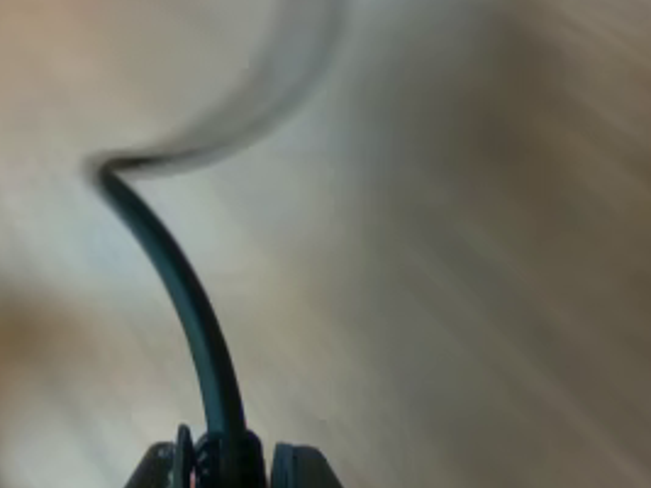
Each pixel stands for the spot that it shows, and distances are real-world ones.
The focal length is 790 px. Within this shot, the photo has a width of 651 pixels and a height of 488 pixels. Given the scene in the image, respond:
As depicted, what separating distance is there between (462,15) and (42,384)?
0.883 ft

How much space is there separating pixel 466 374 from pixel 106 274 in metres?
0.181

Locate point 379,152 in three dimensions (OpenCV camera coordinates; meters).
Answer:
(0.019, -0.034, 0.293)

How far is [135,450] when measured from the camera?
357 mm

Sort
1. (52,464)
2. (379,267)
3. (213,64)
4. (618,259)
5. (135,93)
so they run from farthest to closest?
1. (52,464)
2. (135,93)
3. (213,64)
4. (379,267)
5. (618,259)

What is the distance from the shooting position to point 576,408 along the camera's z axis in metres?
0.256

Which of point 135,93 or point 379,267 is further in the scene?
point 135,93

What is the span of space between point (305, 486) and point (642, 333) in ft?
0.624

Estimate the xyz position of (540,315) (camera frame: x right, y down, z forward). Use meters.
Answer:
(0.067, 0.022, 0.262)

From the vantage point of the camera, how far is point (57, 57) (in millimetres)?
390

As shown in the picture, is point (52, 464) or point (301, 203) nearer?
point (301, 203)

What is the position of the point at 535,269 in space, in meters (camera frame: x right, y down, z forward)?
(0.066, 0.008, 0.263)

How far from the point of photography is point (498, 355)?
0.269 metres

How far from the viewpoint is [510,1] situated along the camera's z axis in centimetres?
26.7

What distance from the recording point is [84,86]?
37.9 cm

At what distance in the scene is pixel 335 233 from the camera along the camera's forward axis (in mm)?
302

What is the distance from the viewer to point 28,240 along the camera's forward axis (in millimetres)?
402

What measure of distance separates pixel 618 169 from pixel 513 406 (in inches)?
3.22

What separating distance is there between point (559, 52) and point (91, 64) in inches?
8.86

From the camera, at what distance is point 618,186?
9.83 inches

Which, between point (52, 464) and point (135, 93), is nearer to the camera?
point (135, 93)

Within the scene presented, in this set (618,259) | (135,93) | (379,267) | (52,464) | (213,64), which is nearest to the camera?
(618,259)

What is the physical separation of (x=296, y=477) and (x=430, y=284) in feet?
0.660
